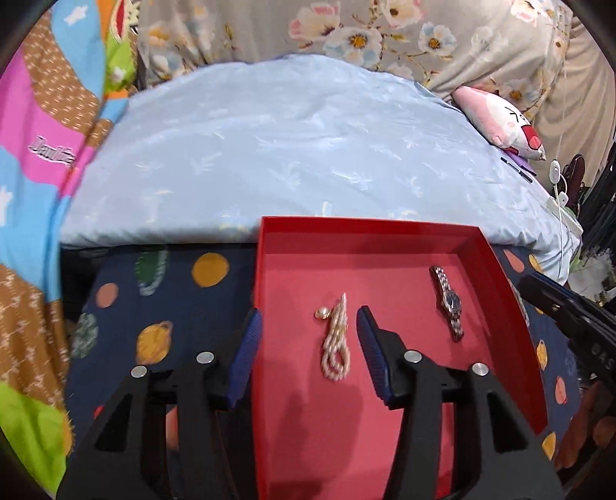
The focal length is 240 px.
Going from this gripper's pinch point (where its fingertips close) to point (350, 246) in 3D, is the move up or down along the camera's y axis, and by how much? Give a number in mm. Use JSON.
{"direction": "up", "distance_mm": 38}

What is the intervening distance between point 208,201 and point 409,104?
27.92 inches

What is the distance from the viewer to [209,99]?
1.380ft

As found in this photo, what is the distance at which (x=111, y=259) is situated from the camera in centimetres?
20.1

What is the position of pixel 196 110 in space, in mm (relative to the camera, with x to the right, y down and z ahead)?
(-220, -274, 369)

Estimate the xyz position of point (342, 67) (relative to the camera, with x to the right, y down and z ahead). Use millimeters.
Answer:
(122, -659, 663)

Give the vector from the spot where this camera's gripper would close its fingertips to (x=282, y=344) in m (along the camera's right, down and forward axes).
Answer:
(-0.020, 0.039, 0.044)

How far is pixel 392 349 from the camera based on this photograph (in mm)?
82

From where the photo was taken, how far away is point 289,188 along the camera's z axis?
0.794 feet

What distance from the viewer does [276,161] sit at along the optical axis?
0.886ft

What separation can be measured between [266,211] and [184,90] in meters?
0.550

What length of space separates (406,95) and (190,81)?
0.723 m

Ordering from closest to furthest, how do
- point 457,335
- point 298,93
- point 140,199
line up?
point 457,335 → point 140,199 → point 298,93

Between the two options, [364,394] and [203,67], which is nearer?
[364,394]

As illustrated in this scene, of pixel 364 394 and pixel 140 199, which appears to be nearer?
pixel 364 394

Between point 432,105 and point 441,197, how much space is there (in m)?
0.680

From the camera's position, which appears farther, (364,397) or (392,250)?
(392,250)

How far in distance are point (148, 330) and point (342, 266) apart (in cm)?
19.1

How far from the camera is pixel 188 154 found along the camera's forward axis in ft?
0.865

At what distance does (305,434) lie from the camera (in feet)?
0.428

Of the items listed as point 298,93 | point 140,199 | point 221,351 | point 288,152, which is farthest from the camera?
point 298,93

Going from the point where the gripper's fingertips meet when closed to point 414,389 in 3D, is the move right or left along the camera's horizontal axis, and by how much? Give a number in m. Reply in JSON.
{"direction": "right", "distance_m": 0.033}

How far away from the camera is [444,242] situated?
0.769ft

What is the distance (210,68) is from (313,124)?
601 mm

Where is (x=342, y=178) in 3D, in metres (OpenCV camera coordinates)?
(0.039, -0.083, 0.264)

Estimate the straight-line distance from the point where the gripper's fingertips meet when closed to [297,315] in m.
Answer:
0.064

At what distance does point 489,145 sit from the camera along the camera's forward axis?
1.815ft
